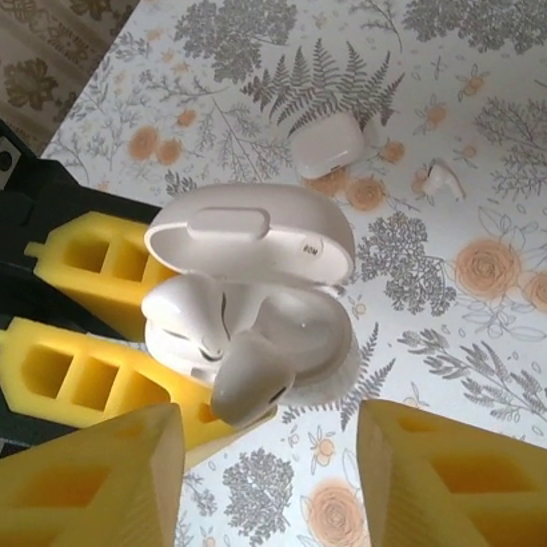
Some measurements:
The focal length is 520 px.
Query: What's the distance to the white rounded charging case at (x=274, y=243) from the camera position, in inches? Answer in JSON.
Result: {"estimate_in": 3.9}
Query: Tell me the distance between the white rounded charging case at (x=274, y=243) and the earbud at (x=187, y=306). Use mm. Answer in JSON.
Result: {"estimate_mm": 21}
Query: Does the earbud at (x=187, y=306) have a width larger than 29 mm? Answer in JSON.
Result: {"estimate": false}
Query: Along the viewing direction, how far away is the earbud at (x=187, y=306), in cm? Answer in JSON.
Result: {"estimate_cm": 10.1}
